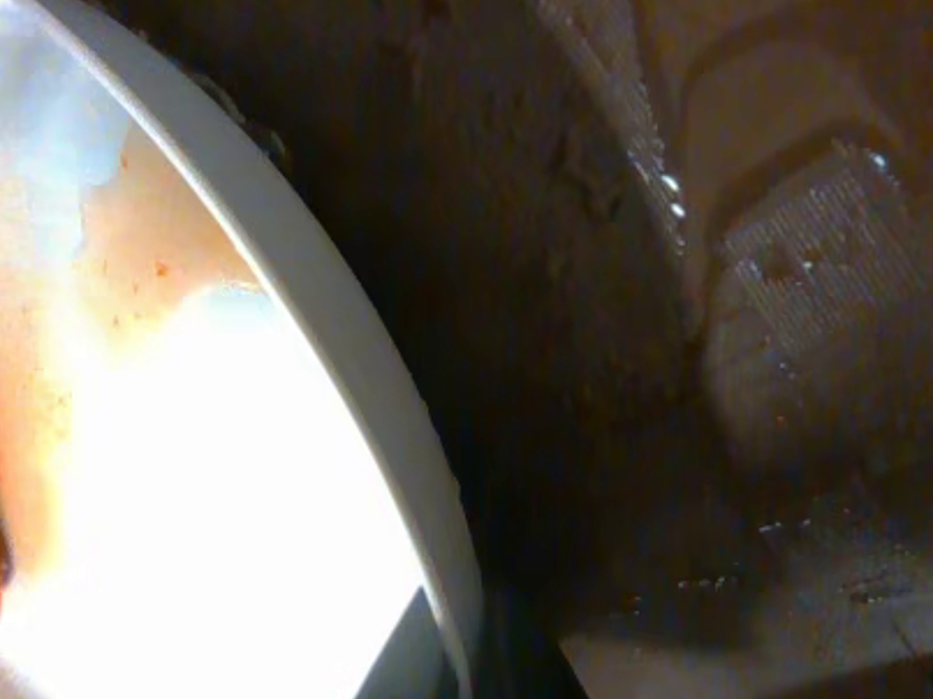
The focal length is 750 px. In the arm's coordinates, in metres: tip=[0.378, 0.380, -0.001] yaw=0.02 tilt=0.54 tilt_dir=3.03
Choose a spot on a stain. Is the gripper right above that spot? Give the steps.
Stain: pixel (119, 227)
Going straight down, the gripper lands at: (503, 578)
Error right in the picture: about -0.060 m
Error up in the picture: about 0.043 m
Picture right, in the arm's axes = (cos(yaw), sin(yaw)) = (cos(0.02), sin(0.02)) = (1.000, 0.020)
Picture up, in the arm's axes = (-sin(yaw), cos(yaw)) = (-0.020, 1.000)
Move = error right * picture right + error up * picture up = -0.060 * (1.000, 0.020) + 0.043 * (-0.020, 1.000) = (-0.061, 0.042) m
Target = tip + move = (0.378, 0.380) + (-0.061, 0.042) = (0.317, 0.422) m
Length of the move = sqrt((-0.061)^2 + 0.042^2) = 0.074 m
Lined up (within 0.02 m)? 0.074 >= 0.02, so no
